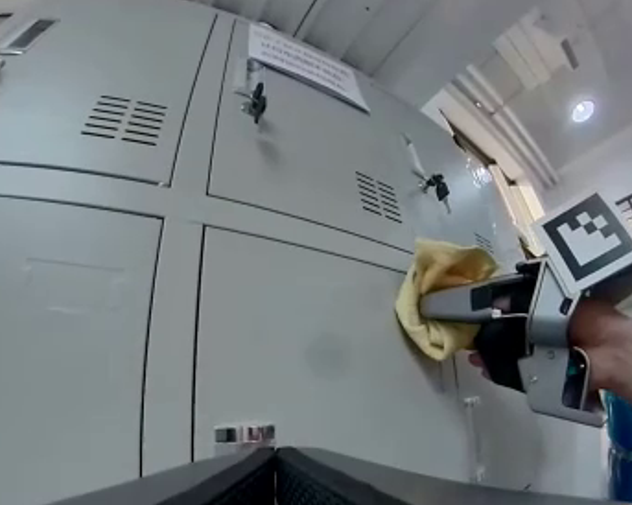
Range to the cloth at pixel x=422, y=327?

approximately 25.6 cm

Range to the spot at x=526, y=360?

approximately 18.4 cm

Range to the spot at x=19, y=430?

approximately 7.8 cm

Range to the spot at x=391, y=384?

approximately 23.7 cm

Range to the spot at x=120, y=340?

approximately 13.6 cm

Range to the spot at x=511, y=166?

approximately 510.5 cm

